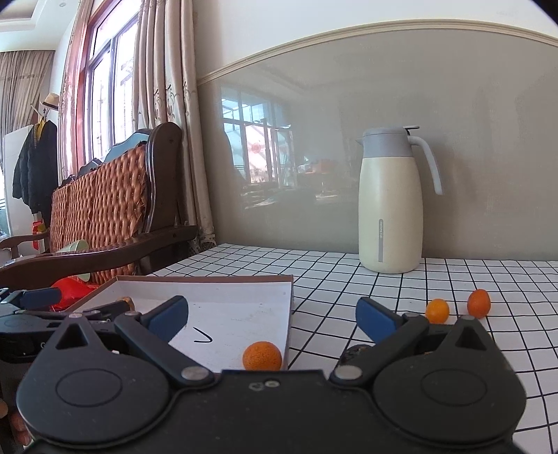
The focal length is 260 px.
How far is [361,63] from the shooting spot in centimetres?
48.5

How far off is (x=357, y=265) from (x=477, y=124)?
0.417 meters

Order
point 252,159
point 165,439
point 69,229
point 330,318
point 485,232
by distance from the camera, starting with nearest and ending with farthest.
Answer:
point 165,439
point 330,318
point 485,232
point 252,159
point 69,229

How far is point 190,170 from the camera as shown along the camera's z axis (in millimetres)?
767

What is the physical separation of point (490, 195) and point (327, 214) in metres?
0.401

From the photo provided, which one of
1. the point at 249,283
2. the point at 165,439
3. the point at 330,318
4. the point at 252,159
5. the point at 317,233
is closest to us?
the point at 165,439

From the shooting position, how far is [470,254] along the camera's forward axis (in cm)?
45.6

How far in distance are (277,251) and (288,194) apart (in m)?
0.150

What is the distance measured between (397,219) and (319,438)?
1.436 feet

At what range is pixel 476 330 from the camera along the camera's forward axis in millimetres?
65

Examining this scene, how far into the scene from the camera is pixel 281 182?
673mm

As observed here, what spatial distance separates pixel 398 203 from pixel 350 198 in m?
0.181

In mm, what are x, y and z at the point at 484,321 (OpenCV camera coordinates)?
(279, 111, 246)

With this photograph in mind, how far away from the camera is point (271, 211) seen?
70.8 centimetres

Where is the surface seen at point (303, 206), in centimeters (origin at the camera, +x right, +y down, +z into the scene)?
(7.6, -7.6, 65.5)

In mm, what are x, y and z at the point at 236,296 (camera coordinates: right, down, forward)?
(-57, 91, 392)

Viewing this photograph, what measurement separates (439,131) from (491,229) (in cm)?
24.2

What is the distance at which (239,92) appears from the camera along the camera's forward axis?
2.202 ft

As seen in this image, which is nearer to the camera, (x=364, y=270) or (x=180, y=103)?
(x=364, y=270)

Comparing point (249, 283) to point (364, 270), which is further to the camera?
point (364, 270)

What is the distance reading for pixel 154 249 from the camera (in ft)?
2.077

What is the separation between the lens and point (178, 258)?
0.752m

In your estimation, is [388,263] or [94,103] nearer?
[388,263]
